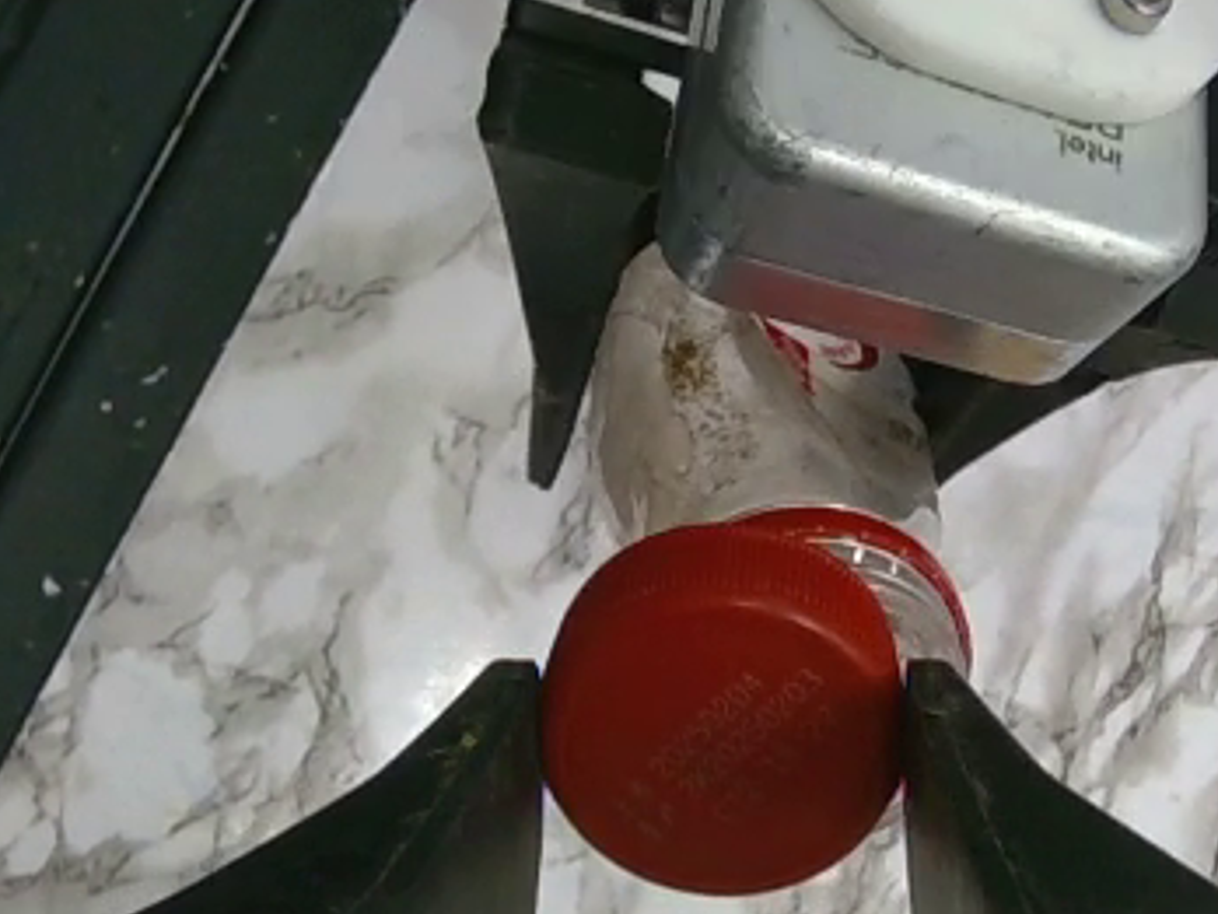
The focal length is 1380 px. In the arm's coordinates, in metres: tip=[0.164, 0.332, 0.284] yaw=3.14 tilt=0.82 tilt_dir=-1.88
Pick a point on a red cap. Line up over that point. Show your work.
Red cap: pixel (722, 709)
Going straight down, the gripper lands at: (726, 696)
Offset right in the picture: about -0.004 m
Offset up in the picture: about 0.001 m
Picture right, in the arm's axes = (cos(yaw), sin(yaw)) = (cos(3.14), sin(3.14)) = (-1.000, 0.002)
Picture up, in the arm's axes = (-sin(yaw), cos(yaw)) = (-0.002, -1.000)
Move = offset right * picture right + offset up * picture up = -0.004 * (-1.000, 0.002) + 0.001 * (-0.002, -1.000) = (0.004, -0.001) m
Goal = tip + move = (0.164, 0.332) + (0.004, -0.001) = (0.168, 0.331) m
Distance to move = sqrt(0.004^2 + (-0.001)^2) = 0.004 m
Lined up to begin with (within 0.02 m)? 0.004 < 0.02, so yes
